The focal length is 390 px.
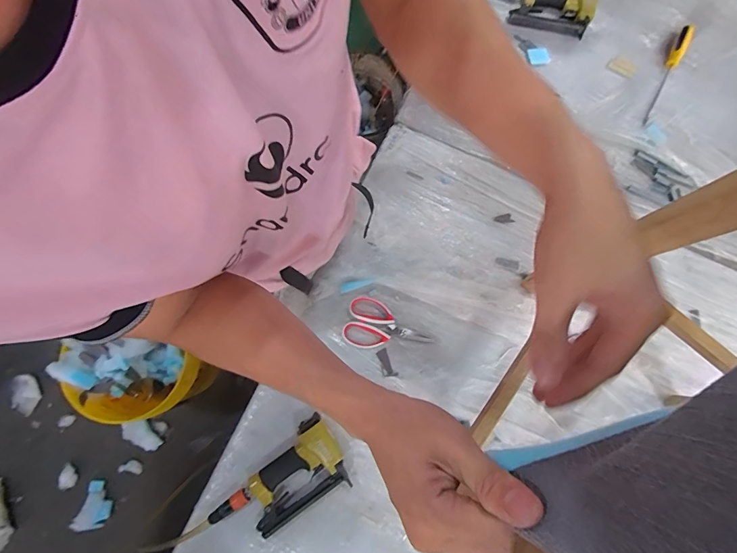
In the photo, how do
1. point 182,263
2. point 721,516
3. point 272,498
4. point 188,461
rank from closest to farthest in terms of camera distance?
1. point 721,516
2. point 182,263
3. point 272,498
4. point 188,461

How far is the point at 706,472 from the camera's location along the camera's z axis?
0.528 ft

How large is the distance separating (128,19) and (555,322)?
0.264 meters

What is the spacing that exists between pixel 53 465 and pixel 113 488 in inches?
8.48

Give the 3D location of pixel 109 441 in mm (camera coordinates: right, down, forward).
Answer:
(-858, 549, 1308)

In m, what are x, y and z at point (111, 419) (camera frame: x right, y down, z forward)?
(-0.656, 0.366, 1.008)

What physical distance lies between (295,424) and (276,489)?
0.372ft

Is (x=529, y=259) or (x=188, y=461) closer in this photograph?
(x=529, y=259)

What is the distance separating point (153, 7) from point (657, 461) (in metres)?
0.299

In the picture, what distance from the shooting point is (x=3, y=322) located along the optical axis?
8.14 inches

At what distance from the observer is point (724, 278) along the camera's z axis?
2.709ft

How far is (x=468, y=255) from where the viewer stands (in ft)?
2.652

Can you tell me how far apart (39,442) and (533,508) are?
65.24 inches

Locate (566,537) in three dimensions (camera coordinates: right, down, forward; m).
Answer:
(0.093, 0.122, 0.184)

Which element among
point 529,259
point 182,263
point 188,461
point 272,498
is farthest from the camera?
point 188,461

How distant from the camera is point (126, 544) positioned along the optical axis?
1.260m

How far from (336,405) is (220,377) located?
116.7 cm

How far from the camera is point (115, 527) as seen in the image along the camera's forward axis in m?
1.281

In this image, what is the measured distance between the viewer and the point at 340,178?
0.451m

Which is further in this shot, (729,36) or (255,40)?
(729,36)

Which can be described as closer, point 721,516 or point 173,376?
point 721,516

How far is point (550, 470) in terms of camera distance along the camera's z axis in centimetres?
22.4

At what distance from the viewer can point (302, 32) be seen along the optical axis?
236 mm
